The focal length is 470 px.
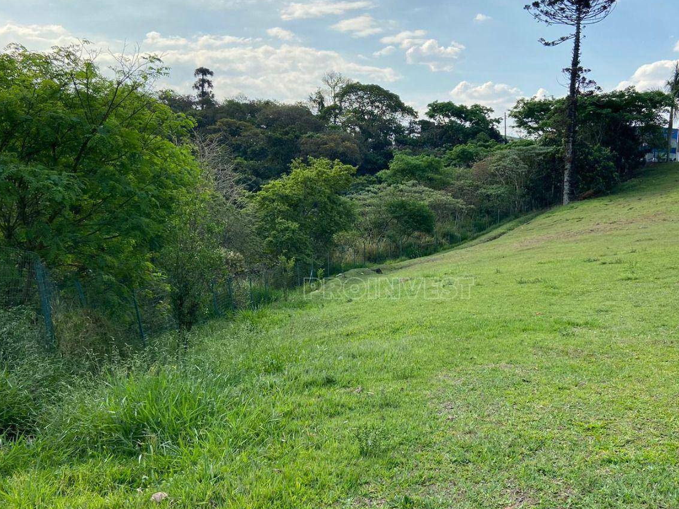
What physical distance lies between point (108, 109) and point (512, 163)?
28.4m

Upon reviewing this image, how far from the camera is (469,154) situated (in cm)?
3831

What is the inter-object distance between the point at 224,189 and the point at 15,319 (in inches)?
697

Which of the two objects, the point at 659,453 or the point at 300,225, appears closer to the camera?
the point at 659,453

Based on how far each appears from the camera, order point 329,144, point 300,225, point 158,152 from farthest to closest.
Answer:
1. point 329,144
2. point 300,225
3. point 158,152

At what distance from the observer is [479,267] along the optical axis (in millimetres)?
14240

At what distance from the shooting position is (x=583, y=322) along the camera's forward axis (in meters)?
6.61

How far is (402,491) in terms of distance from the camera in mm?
2912

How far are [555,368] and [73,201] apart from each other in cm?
662

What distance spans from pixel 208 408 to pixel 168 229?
18.4 ft

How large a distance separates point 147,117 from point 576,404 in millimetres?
7949

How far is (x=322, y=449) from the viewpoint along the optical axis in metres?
3.47

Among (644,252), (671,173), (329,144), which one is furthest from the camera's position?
(329,144)

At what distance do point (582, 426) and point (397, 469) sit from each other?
1.56m

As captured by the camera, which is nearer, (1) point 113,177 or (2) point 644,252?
(1) point 113,177

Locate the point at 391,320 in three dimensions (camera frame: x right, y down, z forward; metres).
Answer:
(0.89, 1.13, 8.01)

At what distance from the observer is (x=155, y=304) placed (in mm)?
9915

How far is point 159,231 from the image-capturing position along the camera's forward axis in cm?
822

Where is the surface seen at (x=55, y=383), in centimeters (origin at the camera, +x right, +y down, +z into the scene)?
(-267, 122, 457)

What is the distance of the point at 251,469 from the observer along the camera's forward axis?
3.19 meters

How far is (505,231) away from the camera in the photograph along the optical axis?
27.8 metres

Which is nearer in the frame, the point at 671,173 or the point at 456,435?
the point at 456,435

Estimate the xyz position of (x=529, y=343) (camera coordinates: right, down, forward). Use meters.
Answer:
(2.42, 1.13, 5.85)
